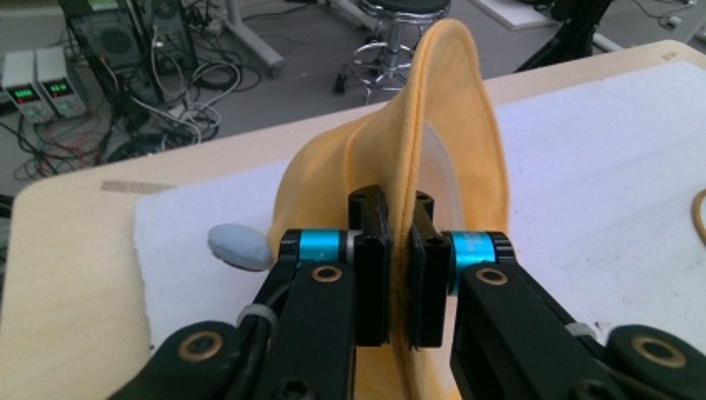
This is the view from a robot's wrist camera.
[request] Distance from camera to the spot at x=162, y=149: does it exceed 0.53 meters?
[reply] yes
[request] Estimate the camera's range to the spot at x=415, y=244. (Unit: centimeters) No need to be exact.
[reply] I'd estimate 8 centimeters.
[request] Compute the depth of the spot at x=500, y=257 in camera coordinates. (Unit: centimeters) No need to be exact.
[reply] 8 centimeters, roughly.
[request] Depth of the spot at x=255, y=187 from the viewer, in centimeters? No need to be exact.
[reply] Roughly 32 centimeters from the viewpoint.
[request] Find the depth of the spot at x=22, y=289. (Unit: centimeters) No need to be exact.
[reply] Close to 27 centimeters.
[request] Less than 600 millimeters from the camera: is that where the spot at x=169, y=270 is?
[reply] yes
